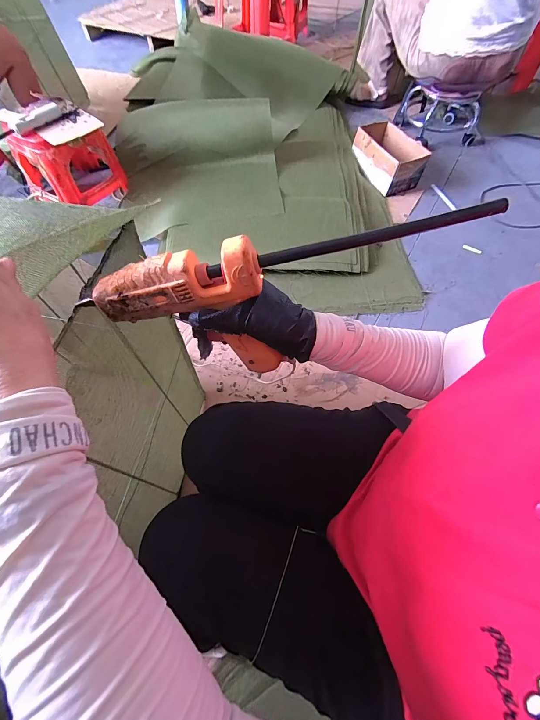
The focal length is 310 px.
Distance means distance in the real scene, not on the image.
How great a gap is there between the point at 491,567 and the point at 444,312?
0.987 m

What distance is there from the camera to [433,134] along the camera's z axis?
4.612 ft

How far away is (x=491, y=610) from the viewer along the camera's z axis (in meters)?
0.178

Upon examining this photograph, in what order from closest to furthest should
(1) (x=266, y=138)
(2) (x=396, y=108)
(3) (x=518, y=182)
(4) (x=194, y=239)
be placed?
(4) (x=194, y=239) < (1) (x=266, y=138) < (3) (x=518, y=182) < (2) (x=396, y=108)

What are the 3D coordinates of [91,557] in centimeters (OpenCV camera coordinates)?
(-8.7, 9.5, 14.7)

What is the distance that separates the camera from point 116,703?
130mm

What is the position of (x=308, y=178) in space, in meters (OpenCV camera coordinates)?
(0.150, -0.719, 1.207)

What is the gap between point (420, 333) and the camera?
1.275 feet

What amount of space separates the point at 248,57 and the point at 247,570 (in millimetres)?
1980

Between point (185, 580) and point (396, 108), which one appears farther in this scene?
point (396, 108)

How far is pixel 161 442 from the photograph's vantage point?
595mm

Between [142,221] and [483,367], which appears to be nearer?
[483,367]

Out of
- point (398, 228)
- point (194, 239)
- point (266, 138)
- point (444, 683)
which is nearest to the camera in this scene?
point (444, 683)

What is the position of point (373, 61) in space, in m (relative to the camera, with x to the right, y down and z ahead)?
(0.494, -1.426, 1.464)

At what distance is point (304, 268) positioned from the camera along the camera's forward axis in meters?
1.028

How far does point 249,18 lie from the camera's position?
161.4 cm

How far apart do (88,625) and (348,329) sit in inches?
11.51

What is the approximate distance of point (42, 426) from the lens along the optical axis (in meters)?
0.150

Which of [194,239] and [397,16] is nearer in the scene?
[194,239]

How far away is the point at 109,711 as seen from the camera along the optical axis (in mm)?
128

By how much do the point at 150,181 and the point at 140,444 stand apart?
4.076ft

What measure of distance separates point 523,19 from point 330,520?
70.24 inches

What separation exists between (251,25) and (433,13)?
3.206ft
